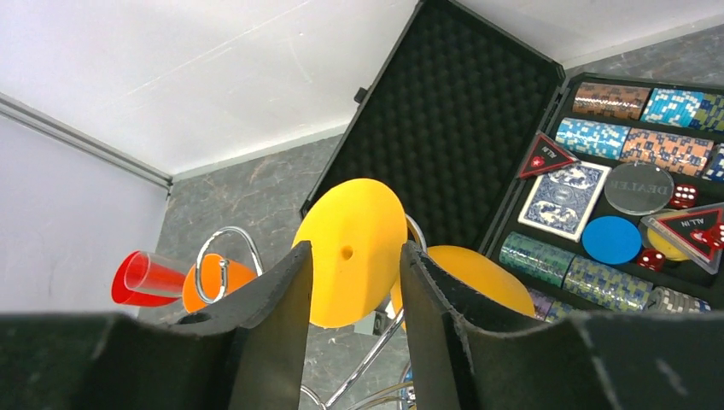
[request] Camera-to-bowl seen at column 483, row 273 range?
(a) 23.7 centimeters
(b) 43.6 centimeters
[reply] (a)
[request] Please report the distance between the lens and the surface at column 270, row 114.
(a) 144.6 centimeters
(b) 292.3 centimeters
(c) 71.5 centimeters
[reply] (c)
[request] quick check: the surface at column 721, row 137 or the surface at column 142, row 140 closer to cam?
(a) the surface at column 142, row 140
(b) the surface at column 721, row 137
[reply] (b)
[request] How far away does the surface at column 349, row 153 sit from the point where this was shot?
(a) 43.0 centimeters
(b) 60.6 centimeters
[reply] (a)
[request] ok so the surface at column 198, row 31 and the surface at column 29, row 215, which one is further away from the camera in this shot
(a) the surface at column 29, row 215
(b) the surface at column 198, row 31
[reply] (a)
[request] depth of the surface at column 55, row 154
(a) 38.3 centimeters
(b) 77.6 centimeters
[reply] (b)
